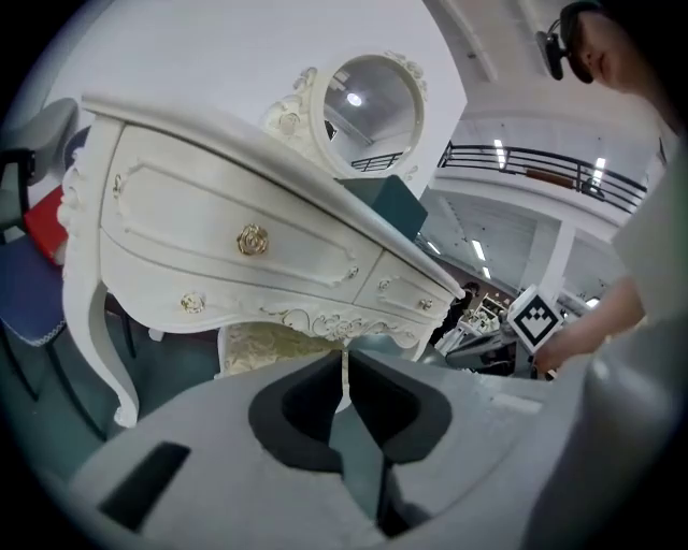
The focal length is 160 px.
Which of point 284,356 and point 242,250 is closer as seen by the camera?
point 242,250

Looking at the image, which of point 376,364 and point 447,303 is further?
point 447,303

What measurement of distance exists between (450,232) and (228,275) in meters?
5.72

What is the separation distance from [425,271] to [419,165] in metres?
0.66

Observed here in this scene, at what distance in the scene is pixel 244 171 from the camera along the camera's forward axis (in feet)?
0.41

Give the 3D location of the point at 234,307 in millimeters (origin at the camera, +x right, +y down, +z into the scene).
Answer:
(-141, 46, 184)

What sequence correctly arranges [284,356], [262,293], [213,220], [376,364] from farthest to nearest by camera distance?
[284,356], [262,293], [213,220], [376,364]

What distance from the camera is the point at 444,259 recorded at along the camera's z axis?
675.4 cm

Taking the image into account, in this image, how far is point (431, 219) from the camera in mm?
4479

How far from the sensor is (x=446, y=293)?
43.6cm

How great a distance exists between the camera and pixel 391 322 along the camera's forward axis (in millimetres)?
384

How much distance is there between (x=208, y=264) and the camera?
144 millimetres

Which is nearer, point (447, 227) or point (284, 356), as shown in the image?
point (284, 356)

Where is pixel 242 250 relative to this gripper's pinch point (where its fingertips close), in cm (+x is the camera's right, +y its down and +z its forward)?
(-11.1, -7.5, 3.8)

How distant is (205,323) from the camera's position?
16.8 centimetres

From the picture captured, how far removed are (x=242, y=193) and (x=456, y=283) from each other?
533mm

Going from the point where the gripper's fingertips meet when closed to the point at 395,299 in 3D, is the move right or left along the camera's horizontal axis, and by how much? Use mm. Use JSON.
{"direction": "right", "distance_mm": 107}

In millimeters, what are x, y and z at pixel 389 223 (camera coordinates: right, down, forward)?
(72, -77, 247)

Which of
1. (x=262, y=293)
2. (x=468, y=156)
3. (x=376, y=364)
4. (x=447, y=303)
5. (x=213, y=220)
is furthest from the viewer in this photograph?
(x=468, y=156)

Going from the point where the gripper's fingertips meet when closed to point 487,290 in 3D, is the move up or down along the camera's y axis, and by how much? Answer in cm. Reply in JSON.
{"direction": "down", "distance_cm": 73.0}

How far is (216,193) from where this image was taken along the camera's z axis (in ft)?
0.40

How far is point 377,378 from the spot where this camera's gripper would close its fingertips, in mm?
34

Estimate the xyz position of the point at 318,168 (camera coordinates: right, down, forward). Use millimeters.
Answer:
(-27, -111, 154)

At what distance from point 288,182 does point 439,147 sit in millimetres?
1012

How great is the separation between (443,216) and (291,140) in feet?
15.13

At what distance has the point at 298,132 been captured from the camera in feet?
1.36

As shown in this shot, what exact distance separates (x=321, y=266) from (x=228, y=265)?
0.12m
